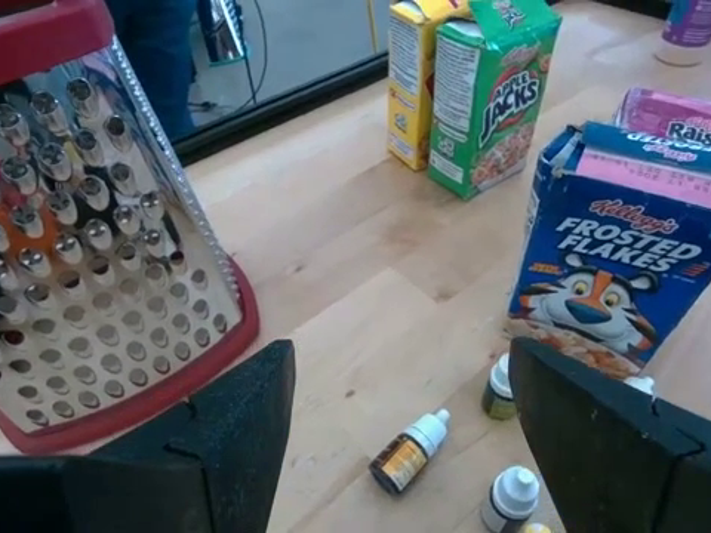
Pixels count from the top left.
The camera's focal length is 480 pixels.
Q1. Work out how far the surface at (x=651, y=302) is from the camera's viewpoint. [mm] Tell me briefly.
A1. The surface at (x=651, y=302) sits about 213 millimeters away.

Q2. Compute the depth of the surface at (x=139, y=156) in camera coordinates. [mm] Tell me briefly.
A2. Roughly 195 millimeters.

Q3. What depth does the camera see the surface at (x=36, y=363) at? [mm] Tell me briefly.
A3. About 218 millimeters from the camera.

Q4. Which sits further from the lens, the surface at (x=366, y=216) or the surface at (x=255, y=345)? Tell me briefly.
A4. The surface at (x=366, y=216), I'd say.

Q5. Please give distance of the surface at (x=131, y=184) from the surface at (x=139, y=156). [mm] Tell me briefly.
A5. approx 12 millimeters

